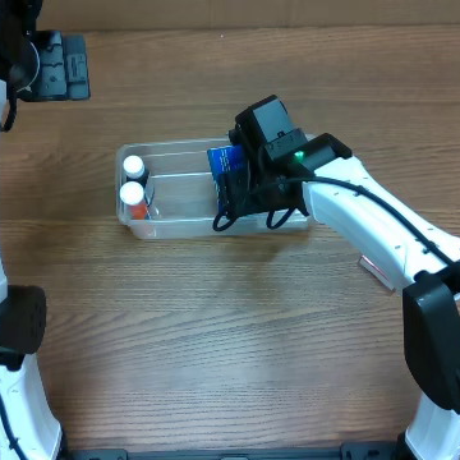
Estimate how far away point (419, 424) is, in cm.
63.6
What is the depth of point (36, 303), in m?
0.529
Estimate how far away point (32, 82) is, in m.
0.573
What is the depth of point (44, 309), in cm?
55.2
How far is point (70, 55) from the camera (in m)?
0.614
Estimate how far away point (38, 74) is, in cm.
58.0
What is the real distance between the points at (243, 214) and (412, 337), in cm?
33.9
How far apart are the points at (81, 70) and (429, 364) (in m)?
0.444
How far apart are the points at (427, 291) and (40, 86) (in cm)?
41.7
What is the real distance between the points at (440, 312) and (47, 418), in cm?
44.2
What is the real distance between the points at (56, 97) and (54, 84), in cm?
1.3
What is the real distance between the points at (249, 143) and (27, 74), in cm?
28.0
